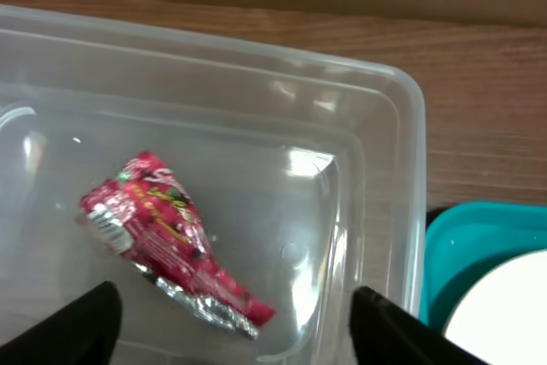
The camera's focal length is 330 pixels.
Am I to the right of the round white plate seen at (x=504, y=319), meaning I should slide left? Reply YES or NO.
NO

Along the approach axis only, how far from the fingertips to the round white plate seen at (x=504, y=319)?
8.5 cm

